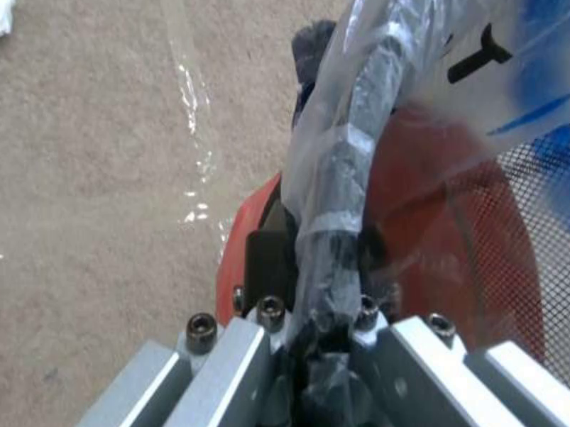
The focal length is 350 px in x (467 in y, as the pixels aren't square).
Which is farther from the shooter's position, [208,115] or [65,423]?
[208,115]

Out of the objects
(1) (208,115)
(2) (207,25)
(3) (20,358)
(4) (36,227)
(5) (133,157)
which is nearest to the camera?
(3) (20,358)

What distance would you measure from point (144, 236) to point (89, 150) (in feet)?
0.370

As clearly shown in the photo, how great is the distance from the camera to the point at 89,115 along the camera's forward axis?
0.452 m

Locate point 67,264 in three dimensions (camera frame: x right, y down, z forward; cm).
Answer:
(-25.0, 4.4, 38.3)

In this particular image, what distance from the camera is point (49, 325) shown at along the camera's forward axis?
356 mm

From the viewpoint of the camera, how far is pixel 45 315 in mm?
357

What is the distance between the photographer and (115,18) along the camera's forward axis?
522 mm

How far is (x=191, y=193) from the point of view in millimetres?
487

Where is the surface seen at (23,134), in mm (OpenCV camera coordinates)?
(-321, -73, 405)

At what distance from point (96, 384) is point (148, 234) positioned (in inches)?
5.71

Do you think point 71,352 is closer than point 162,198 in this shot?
Yes

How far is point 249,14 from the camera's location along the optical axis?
66.7cm

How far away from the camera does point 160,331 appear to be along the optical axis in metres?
0.409

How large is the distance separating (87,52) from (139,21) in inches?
3.80

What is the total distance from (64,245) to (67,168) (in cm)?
7.8

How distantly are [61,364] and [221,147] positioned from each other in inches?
11.97

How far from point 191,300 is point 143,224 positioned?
96 mm

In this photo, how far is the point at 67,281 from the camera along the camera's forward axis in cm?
37.8

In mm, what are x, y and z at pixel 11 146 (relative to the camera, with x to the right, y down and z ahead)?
(-328, -61, 395)

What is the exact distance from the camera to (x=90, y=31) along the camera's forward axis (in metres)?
0.494

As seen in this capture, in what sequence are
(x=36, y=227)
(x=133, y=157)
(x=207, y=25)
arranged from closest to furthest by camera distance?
1. (x=36, y=227)
2. (x=133, y=157)
3. (x=207, y=25)

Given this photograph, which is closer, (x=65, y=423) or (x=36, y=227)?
(x=65, y=423)
